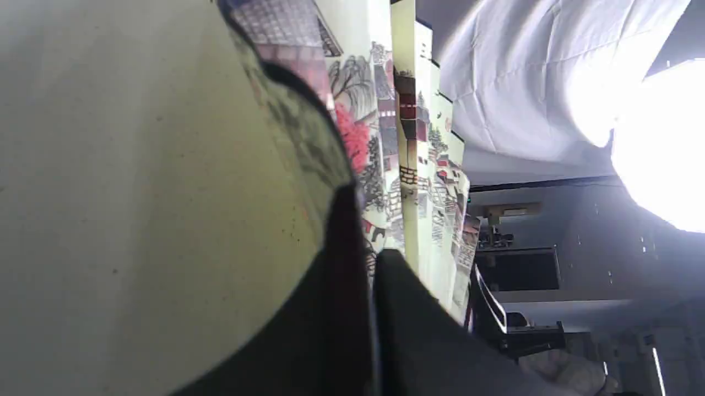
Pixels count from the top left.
[INFO] pixel (194, 306) camera depth: 0.137 meters
[INFO] pixel (194, 306) to pixel (231, 253) straight line: 0.023 meters
[INFO] distance from camera to pixel (174, 345): 0.128 meters
